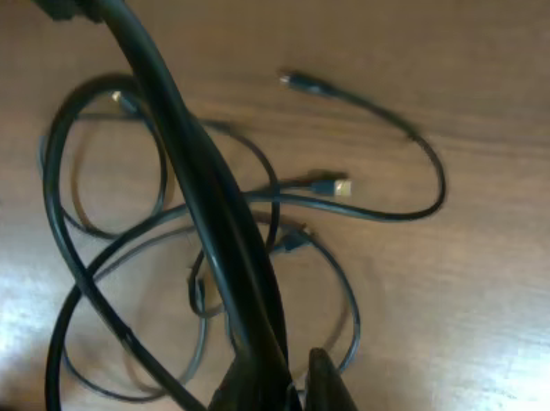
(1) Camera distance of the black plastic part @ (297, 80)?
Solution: 38.0 cm
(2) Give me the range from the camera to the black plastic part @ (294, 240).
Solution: 38.5 cm
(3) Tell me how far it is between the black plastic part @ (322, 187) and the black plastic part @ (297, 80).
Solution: 9.3 cm
